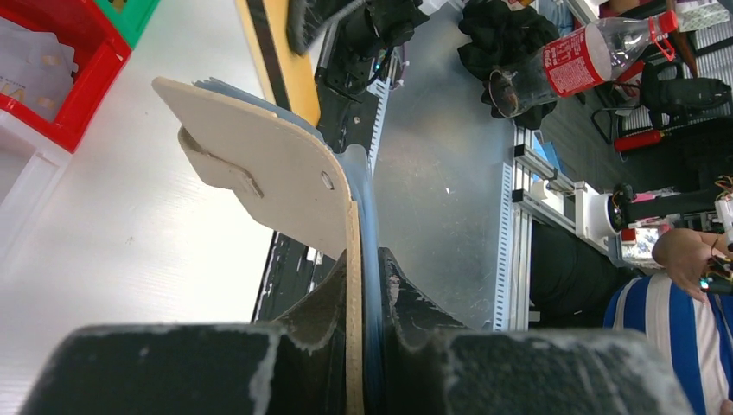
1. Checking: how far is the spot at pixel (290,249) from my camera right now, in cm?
I'd say 47.3 cm.
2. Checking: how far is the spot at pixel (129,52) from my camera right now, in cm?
I'd say 36.5 cm.
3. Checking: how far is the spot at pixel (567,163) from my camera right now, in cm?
I'd say 305.3 cm.
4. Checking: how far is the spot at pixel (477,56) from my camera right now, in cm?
I'd say 77.0 cm.
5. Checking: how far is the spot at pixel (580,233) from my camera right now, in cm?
I'd say 93.7 cm.
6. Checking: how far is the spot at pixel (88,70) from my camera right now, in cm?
I'd say 33.1 cm.
